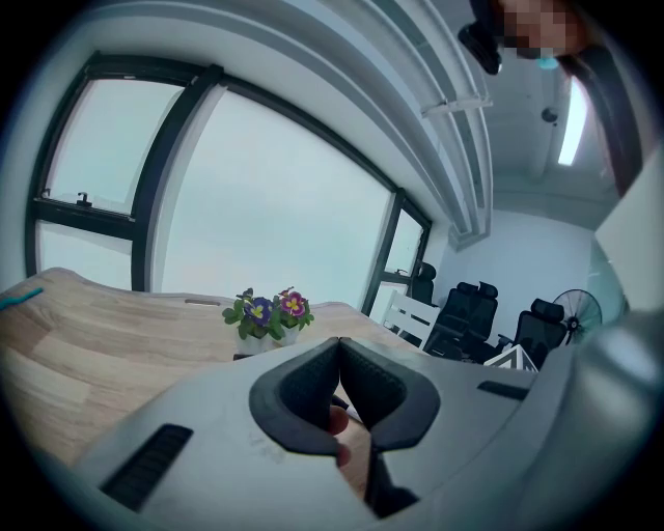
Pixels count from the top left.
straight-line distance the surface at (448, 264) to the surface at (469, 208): 116.7 centimetres
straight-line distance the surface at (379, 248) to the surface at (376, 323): 89.2 centimetres
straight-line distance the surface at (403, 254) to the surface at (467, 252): 160.0 centimetres
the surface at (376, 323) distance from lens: 69.8 centimetres
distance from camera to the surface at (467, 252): 225.7 centimetres
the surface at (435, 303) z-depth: 246.3 centimetres
